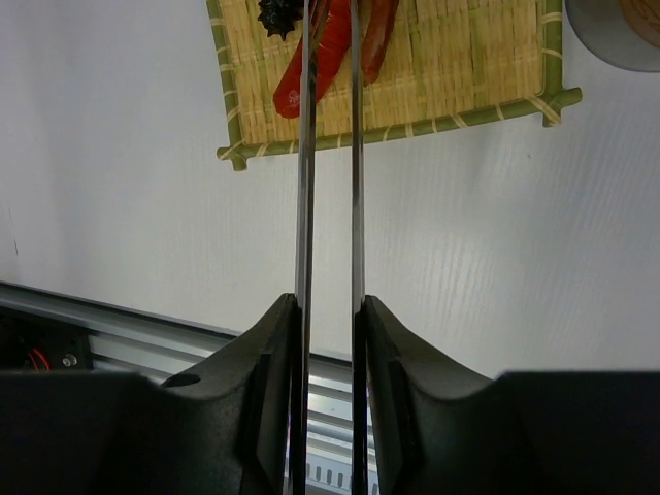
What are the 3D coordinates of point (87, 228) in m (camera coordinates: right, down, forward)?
(-0.230, -0.022, 0.372)

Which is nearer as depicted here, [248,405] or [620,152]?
[248,405]

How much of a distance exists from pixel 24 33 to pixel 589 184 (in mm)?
438

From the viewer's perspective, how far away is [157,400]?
3.9 centimetres

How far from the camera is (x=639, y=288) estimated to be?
254mm

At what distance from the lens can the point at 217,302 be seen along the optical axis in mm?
356

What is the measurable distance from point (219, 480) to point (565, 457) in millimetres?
48

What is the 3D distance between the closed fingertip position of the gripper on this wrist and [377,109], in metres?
0.16

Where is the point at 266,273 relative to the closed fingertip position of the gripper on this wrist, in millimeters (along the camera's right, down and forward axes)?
(-54, -2, 182)

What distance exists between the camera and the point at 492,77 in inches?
9.13

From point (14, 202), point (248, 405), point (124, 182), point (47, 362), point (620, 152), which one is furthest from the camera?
point (47, 362)

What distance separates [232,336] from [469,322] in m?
0.21

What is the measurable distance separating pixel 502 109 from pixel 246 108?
0.542ft

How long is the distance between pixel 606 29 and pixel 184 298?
35.9 centimetres

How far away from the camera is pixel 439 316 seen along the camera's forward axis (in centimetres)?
30.0

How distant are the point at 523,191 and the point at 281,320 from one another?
20.4 centimetres

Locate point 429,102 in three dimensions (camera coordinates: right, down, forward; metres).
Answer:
(0.059, -0.093, 0.249)

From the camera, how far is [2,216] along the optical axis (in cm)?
39.9

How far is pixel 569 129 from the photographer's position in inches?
9.36

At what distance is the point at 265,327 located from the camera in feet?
0.36

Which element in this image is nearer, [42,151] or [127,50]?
[127,50]

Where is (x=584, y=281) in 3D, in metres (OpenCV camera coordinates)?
(0.164, 0.019, 0.262)

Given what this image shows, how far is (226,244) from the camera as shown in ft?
1.09

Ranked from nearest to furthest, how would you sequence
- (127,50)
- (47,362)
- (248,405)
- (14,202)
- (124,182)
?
(248,405)
(127,50)
(124,182)
(14,202)
(47,362)

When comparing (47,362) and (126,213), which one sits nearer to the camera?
(126,213)

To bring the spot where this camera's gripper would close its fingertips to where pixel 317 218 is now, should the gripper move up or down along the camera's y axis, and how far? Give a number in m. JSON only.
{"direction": "up", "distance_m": 0.045}

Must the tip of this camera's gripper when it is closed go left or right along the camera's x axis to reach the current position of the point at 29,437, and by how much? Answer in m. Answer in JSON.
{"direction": "left", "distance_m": 0.022}
